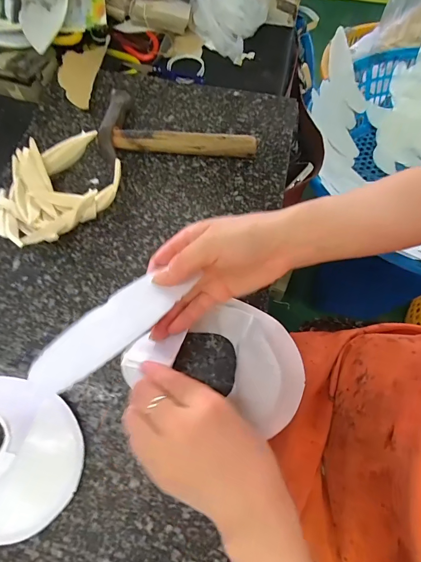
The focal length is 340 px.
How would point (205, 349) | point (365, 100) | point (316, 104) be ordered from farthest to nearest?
point (365, 100) > point (316, 104) > point (205, 349)

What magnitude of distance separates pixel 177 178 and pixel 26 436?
1.015 feet

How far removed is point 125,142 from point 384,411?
0.431 m

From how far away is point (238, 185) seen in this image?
419 mm

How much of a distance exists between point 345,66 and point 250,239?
24.43 inches

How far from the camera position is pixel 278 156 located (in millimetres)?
431

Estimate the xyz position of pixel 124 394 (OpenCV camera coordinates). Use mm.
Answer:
(-82, 110, 341)

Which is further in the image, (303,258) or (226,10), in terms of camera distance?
(226,10)

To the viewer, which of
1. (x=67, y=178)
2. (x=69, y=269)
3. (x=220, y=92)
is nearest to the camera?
(x=69, y=269)

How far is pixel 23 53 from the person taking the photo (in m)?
0.454

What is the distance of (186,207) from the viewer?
0.412 m

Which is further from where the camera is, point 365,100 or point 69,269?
point 365,100

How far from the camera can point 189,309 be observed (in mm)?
314

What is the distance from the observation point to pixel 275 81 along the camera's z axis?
50.0 centimetres

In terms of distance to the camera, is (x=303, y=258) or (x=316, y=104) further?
(x=316, y=104)

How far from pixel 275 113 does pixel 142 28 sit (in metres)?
0.257

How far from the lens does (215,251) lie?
0.269 metres

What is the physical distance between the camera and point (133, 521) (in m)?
0.302

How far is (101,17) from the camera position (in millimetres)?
470

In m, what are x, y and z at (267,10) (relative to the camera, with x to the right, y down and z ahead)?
(0.088, -0.409, 0.511)

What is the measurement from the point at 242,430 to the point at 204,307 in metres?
0.113

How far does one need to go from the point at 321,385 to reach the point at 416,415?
139 millimetres

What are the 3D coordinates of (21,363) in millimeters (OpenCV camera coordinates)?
(-185, 81, 353)
